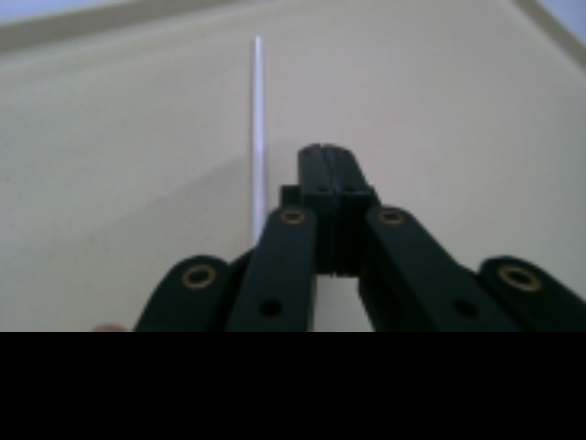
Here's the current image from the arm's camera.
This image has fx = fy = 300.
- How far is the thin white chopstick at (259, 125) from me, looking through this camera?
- roughly 5.2 in
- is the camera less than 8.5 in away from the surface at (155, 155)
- yes
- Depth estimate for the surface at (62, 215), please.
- roughly 3.8 in
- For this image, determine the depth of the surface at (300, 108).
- roughly 5.6 in
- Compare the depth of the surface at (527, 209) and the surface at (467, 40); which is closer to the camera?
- the surface at (527, 209)
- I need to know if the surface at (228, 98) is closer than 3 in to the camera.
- no
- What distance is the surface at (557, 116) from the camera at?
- roughly 7.8 in
